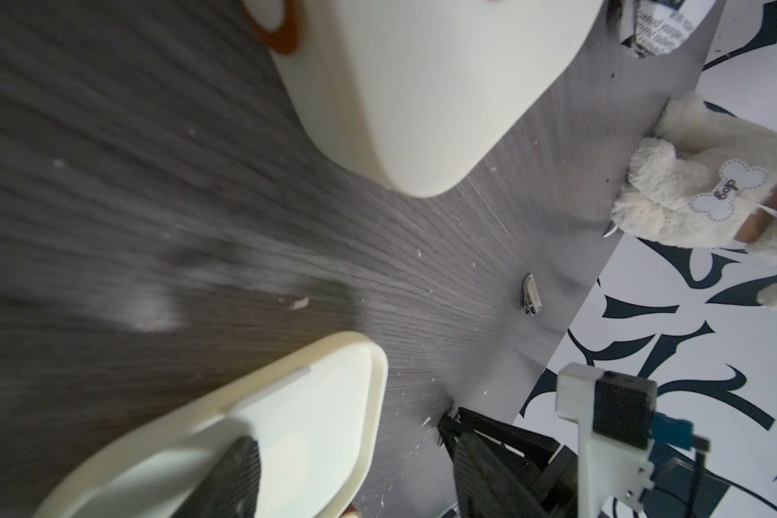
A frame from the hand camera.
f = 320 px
How far apart sideways are the gripper tips and the lid at 306,405, and in what direction?
Answer: left: 1.6 centimetres
Would moving the gripper 3 centimetres in its pointing direction leave it still before the lid at 306,405?
A) Yes
B) No
Answer: B) No
